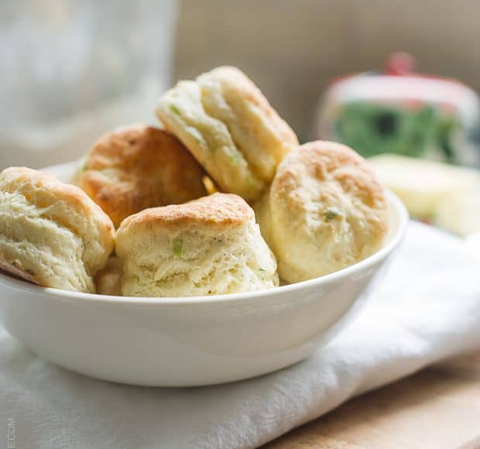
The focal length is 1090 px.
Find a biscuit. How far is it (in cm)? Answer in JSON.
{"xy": [195, 249], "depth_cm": 41.6}
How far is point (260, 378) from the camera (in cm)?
45.3
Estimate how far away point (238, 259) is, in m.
0.421
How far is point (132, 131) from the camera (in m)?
0.502
